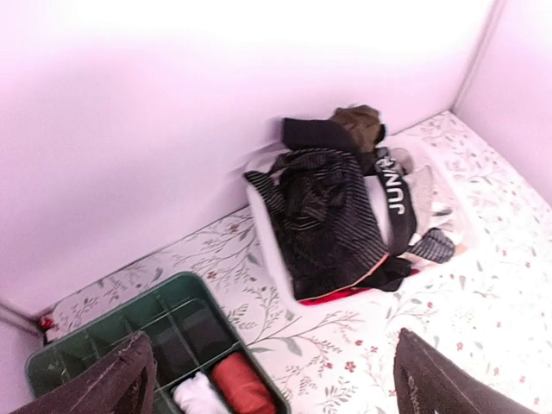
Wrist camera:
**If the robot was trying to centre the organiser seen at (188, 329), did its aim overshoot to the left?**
No

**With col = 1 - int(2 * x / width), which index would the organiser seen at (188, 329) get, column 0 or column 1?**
Column 1

